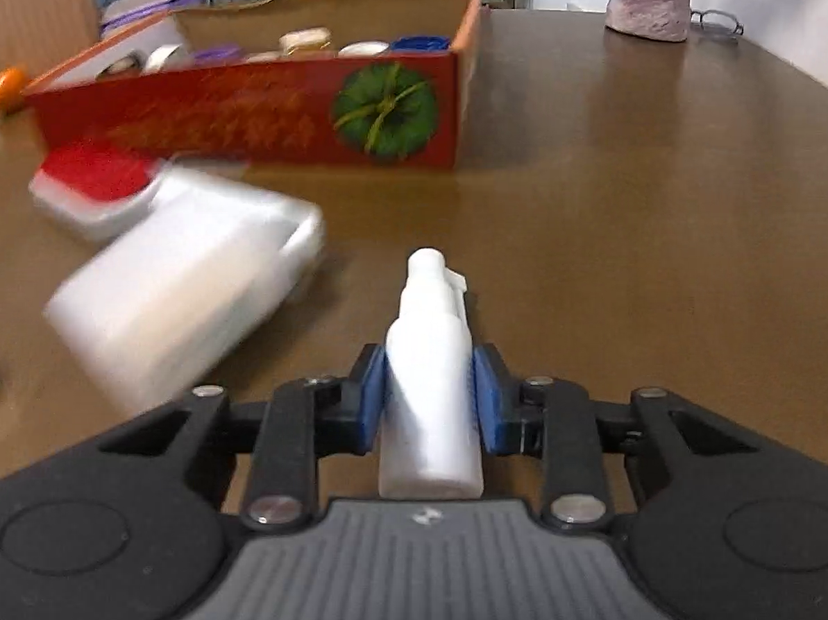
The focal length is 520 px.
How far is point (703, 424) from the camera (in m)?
0.077
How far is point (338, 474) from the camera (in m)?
0.146
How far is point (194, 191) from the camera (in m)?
0.244
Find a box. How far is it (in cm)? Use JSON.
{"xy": [394, 106], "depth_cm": 27.0}
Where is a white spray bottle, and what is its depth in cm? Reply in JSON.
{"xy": [429, 428], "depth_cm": 11.4}
